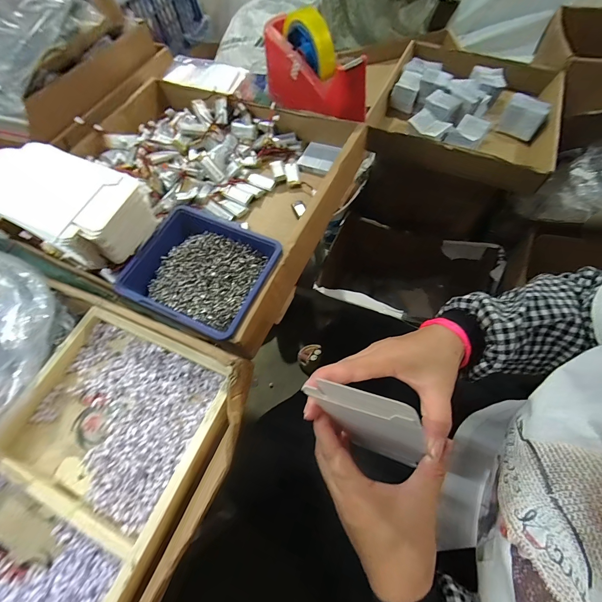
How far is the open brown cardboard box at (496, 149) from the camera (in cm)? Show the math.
Edge pixels: (366, 114), (557, 156)
Physical span ≈ 44.2 cm
Apparent span = √((557 - 366)² + (156 - 114)²) = 196 px
Focal length ≈ 300 px
Distance from the camera = focal length × physical span / apparent span = 300 × 44.2 / 196 = 67.7 cm
